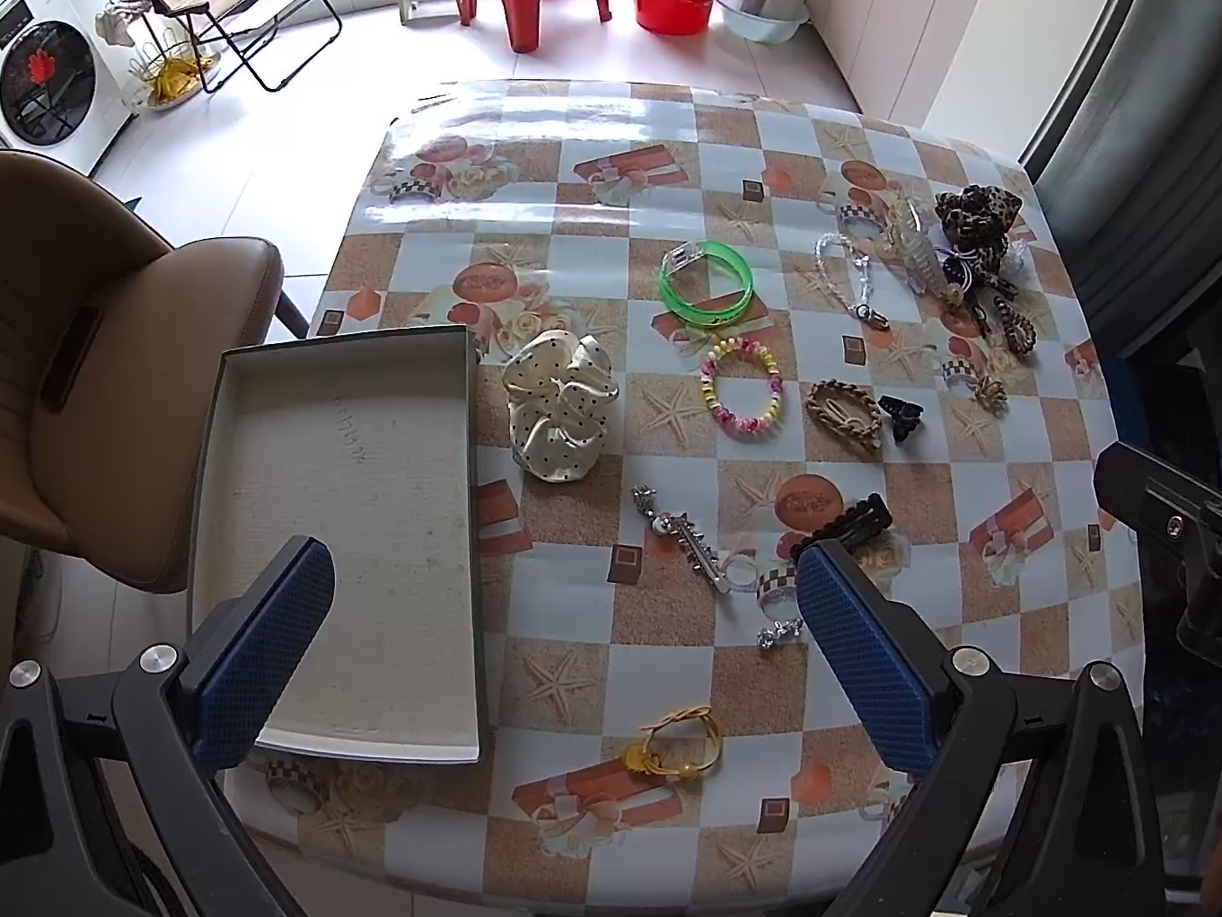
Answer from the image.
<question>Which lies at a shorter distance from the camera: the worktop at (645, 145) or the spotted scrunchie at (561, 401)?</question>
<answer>the spotted scrunchie</answer>
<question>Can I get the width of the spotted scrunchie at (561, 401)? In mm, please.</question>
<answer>74 millimeters</answer>
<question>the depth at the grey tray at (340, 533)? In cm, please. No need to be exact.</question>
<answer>35 centimeters</answer>
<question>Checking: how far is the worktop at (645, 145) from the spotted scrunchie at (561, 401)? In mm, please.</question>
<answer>290 millimeters</answer>
